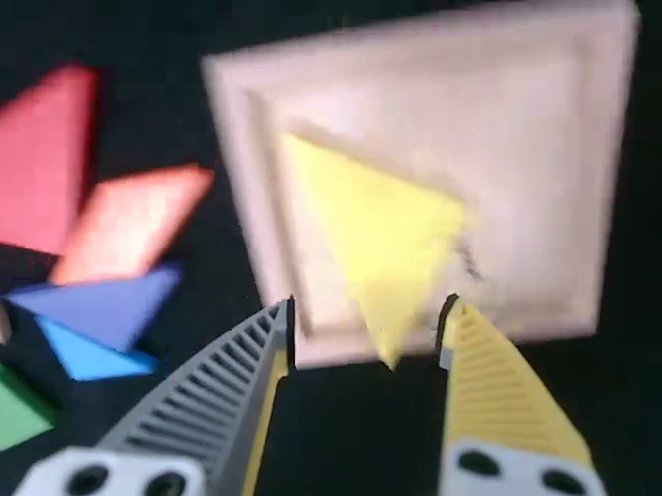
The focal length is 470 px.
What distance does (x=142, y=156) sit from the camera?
15.9 centimetres

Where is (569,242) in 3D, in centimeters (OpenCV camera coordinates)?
(8.7, 0.0, 16.4)

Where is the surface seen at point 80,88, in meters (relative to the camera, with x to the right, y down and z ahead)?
(-0.075, -0.048, 0.148)

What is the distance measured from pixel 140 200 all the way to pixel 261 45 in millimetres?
66

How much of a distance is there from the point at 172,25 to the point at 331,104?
0.171 feet

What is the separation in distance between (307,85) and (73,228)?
0.324 ft

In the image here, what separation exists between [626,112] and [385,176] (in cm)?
7.5

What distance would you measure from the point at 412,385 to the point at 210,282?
3.74 inches

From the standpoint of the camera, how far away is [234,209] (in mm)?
166

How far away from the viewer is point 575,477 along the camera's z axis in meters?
0.070

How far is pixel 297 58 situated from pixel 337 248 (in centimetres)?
6.5

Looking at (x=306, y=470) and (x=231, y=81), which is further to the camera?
(x=306, y=470)

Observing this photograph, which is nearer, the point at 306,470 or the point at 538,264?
the point at 538,264

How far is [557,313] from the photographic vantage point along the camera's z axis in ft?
0.579

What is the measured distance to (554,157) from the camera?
15.0 centimetres

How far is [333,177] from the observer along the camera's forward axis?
0.156 meters

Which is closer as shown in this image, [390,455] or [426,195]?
[426,195]

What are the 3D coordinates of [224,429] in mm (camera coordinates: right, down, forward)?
(-17, 34, 84)

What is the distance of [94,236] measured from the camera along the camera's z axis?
17.0cm

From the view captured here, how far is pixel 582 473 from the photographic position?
7.1 cm

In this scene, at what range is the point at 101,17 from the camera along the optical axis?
14.0cm
